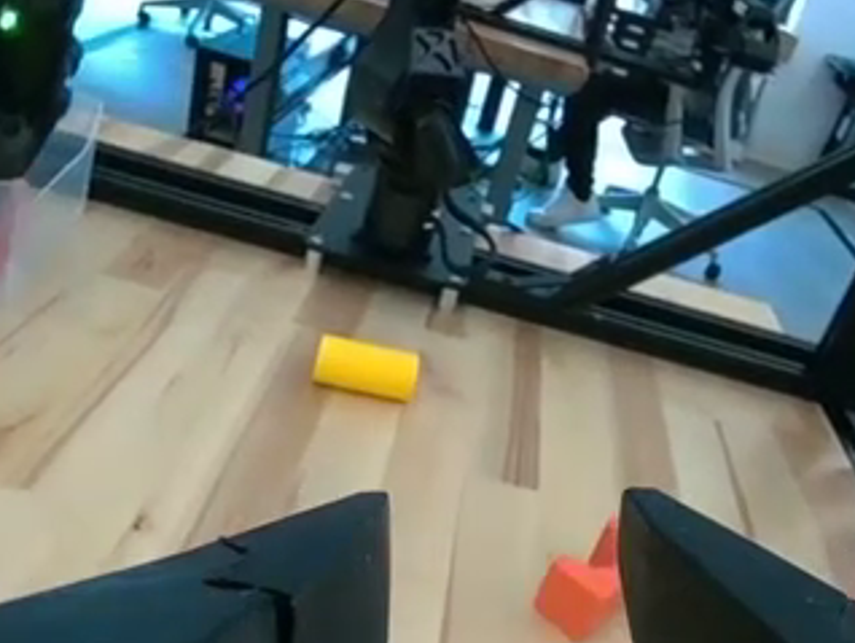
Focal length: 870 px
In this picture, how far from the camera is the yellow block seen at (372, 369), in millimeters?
I'd estimate 527 millimeters.

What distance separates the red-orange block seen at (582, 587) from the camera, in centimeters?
39.8 centimeters from the camera.

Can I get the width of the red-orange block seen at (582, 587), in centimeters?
It's about 3.4 centimeters across.

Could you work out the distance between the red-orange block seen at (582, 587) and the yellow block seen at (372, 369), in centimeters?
About 19.4 centimeters.

